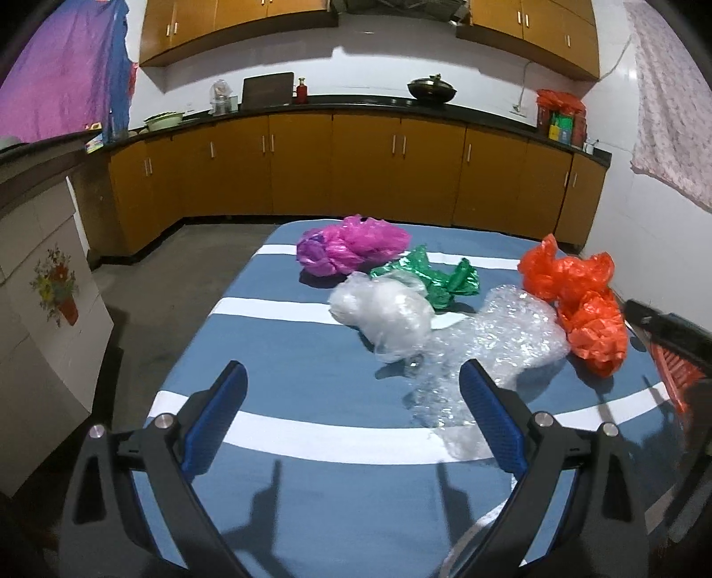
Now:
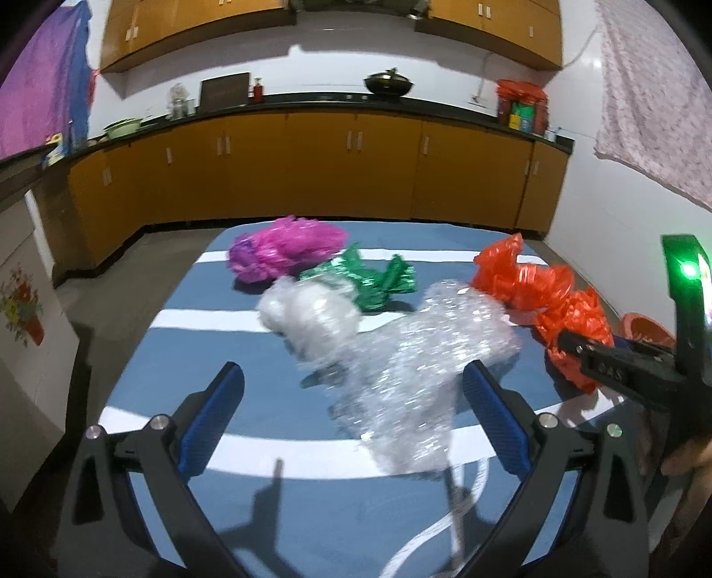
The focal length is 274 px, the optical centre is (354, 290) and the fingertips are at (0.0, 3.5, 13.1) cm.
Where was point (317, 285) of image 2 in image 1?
[393, 282]
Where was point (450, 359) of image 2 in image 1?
[519, 354]
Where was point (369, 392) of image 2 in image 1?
[446, 383]
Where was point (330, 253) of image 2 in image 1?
[396, 253]
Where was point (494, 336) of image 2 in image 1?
[552, 337]
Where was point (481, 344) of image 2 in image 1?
[542, 343]
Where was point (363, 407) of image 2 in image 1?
[439, 397]
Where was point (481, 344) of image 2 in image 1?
[542, 344]
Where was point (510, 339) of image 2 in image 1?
[564, 341]
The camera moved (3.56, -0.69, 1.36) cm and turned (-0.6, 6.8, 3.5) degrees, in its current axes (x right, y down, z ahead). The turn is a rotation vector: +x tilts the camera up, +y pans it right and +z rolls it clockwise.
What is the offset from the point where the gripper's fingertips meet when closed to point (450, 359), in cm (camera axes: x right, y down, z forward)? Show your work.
Match in image 1: (519, 354)
Lens distortion: too large to triangulate
Estimated depth: about 15.9 cm
Right of the camera: about 5.9 cm
Down from the camera: about 4.2 cm
From the fingertips = (right, down, depth) - fingertips = (5.9, 4.2, 15.9) - (0.0, 3.5, 13.1) = (5.9, 0.7, 2.8) cm
If I closed now, would that point be between the fingertips? no
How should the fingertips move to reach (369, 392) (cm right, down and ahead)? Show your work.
Match in image 1: (446, 383)
Lens distortion: too large to triangulate
Estimated depth: about 15.5 cm
Right of the camera: about 0.9 cm
Down from the camera: about 6.0 cm
From the fingertips = (right, down, depth) - fingertips = (0.9, 6.0, 15.5) - (0.0, 3.5, 13.1) = (0.9, 2.5, 2.4) cm
If I closed now, would that point be between the fingertips? no
